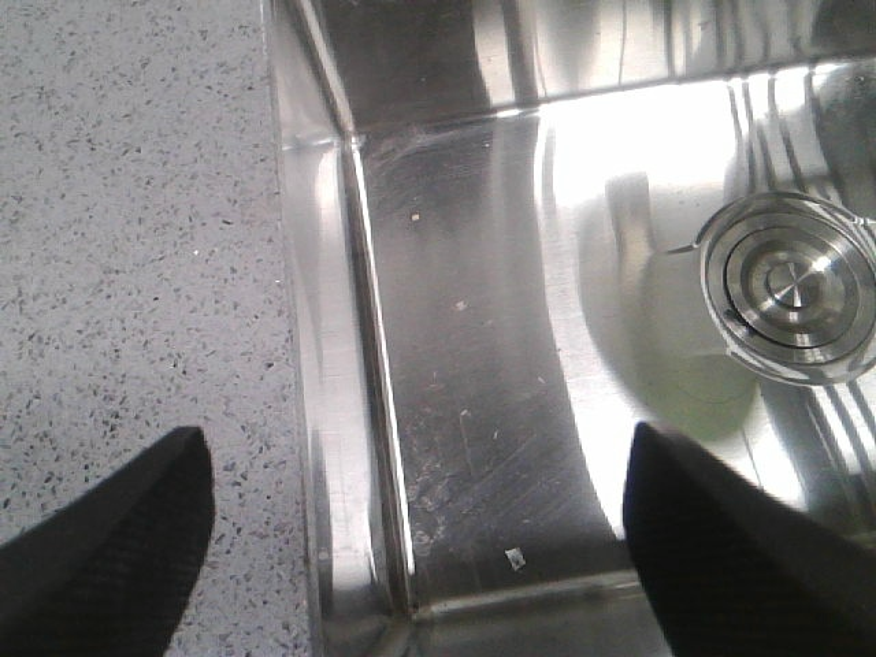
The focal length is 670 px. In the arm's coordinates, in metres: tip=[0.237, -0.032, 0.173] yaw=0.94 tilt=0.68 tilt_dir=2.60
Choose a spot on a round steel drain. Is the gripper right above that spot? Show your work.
Round steel drain: pixel (789, 270)
Going straight down, the gripper lands at: (445, 496)
Offset right in the image ≈ 0.230 m
Offset up in the image ≈ 0.147 m
Image right, in the arm's axes = (cos(yaw), sin(yaw)) = (cos(0.94), sin(0.94)) = (0.590, 0.808)
Image up, in the arm's axes = (-sin(yaw), cos(yaw)) = (-0.808, 0.590)
Move = offset right × image right + offset up × image up = 0.230 × (0.590, 0.808) + 0.147 × (-0.808, 0.590) = (0.017, 0.273) m
Target = tip + move = (0.237, -0.032) + (0.017, 0.273) = (0.254, 0.241) m
Distance to move = √(0.017² + 0.273²) = 0.274 m
Lined up (within 0.02 m)? 0.274 ≥ 0.02, so no
